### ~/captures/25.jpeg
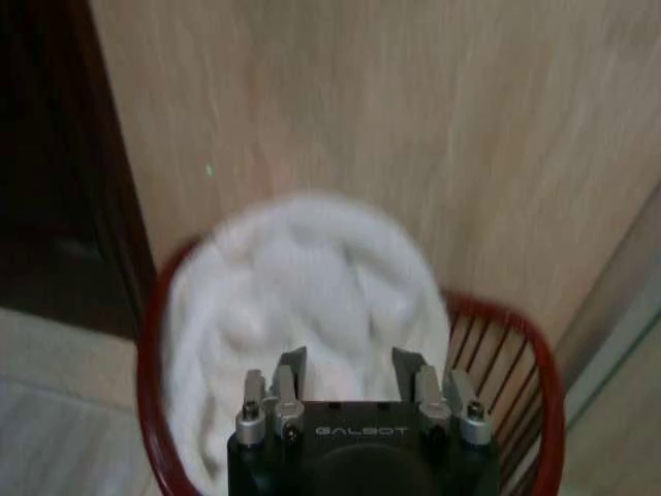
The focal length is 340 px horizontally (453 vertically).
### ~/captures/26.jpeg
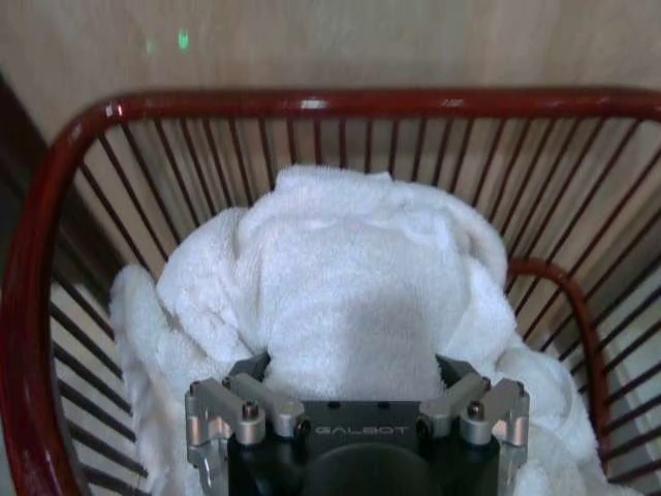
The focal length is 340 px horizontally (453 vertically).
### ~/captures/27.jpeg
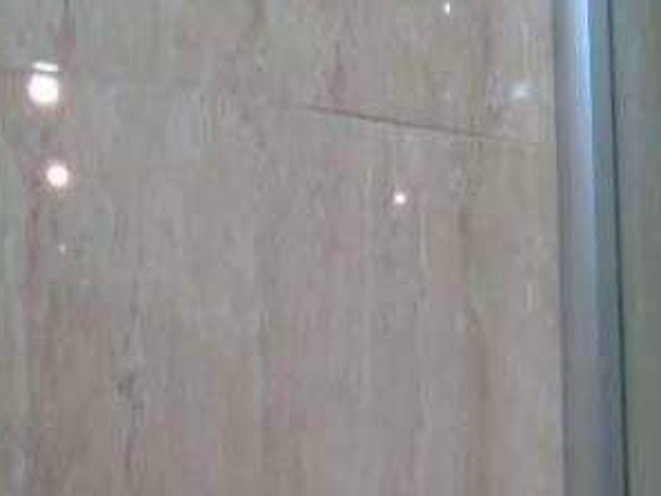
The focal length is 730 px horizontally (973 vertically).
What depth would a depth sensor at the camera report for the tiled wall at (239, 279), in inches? 21.1
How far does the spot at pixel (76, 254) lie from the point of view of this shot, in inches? 19.7
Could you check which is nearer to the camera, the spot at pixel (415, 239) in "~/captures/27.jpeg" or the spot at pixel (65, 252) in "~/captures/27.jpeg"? spot at pixel (65, 252) in "~/captures/27.jpeg"
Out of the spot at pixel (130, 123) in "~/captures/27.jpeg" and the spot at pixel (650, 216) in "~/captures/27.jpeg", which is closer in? spot at pixel (130, 123) in "~/captures/27.jpeg"
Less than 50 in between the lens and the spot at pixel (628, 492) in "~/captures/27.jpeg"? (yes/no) Yes
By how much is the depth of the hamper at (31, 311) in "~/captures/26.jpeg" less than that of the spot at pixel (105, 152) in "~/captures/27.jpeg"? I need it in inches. 14.6
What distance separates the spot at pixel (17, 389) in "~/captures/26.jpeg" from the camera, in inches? 5.1
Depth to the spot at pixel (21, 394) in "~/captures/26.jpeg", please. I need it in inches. 5.1
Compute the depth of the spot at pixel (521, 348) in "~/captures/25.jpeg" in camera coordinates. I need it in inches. 14.4
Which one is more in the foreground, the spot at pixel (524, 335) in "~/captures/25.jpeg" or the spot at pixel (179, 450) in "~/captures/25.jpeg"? spot at pixel (179, 450) in "~/captures/25.jpeg"
